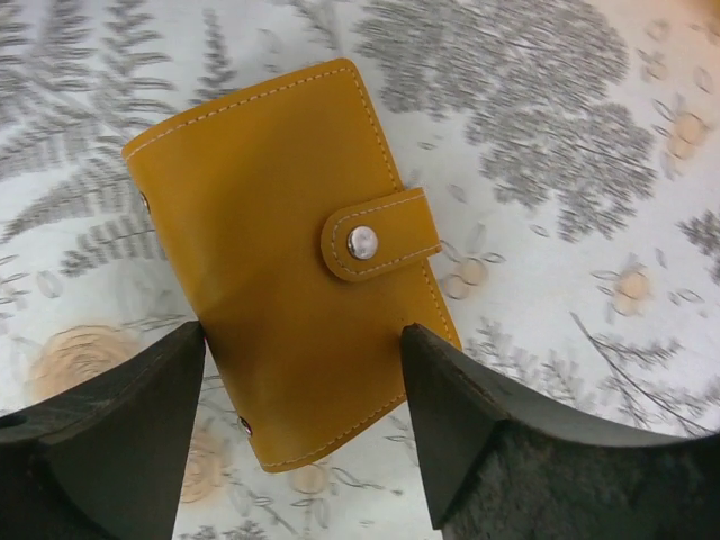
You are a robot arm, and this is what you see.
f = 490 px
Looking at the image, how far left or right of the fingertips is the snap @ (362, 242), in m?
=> Just about 0.017 m right.
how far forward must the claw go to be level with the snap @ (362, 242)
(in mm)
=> 14 mm.
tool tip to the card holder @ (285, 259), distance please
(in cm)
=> It's 2.6 cm.
